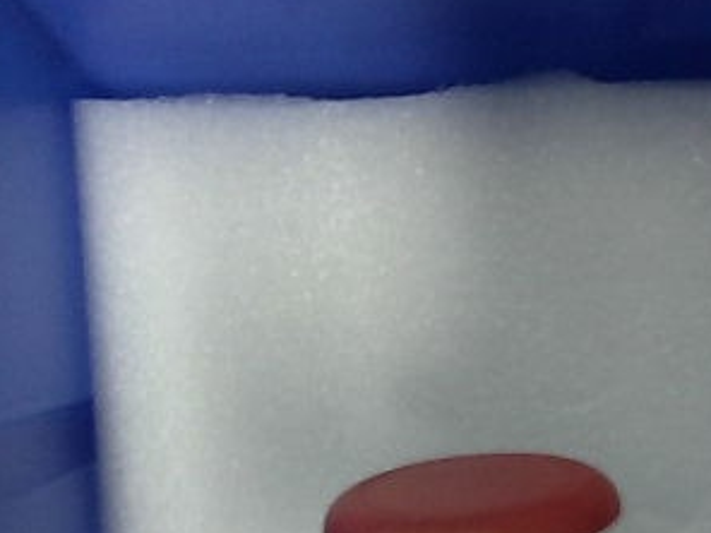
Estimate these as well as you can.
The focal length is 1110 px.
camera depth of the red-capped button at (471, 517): 0.147 m.
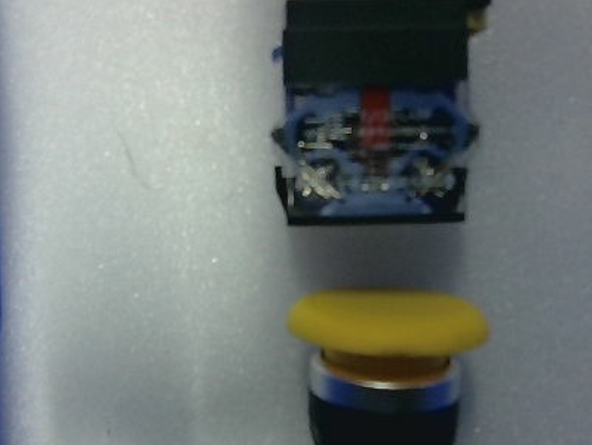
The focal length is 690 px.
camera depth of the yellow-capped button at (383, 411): 0.125 m.
